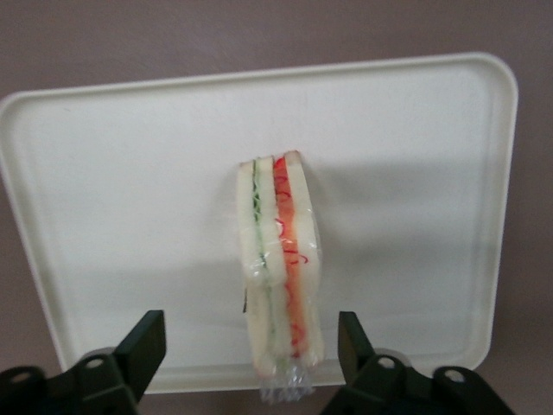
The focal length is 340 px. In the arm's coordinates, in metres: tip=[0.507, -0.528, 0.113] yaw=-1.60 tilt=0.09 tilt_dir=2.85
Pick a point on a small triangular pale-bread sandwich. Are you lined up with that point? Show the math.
Small triangular pale-bread sandwich: pixel (281, 269)
Spot straight below the gripper: (257, 294)
Offset right in the image: about 0.014 m
Offset up in the image: about 0.014 m
Image right, in the arm's axes = (cos(yaw), sin(yaw)) = (cos(-1.60), sin(-1.60)) = (-0.029, -1.000)
Image up, in the arm's axes = (-sin(yaw), cos(yaw)) = (1.000, -0.029)
Move = offset right * image right + offset up * image up = 0.014 * (-0.029, -1.000) + 0.014 * (1.000, -0.029) = (0.014, -0.014) m
New position = tip + move = (0.507, -0.528) + (0.014, -0.014) = (0.521, -0.542) m
Distance to move = sqrt(0.014^2 + (-0.014)^2) = 0.01980 m
Lined up (within 0.02 m)? 0.01980 < 0.02, so yes
